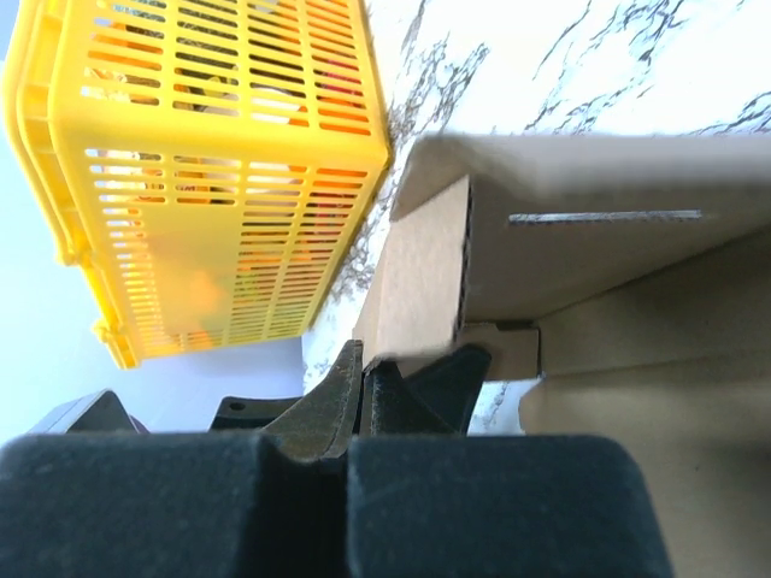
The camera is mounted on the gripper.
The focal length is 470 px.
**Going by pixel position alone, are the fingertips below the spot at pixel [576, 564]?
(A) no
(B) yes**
A

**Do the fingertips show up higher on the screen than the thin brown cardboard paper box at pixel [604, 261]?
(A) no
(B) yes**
A

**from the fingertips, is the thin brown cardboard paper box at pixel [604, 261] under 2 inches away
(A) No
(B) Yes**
A

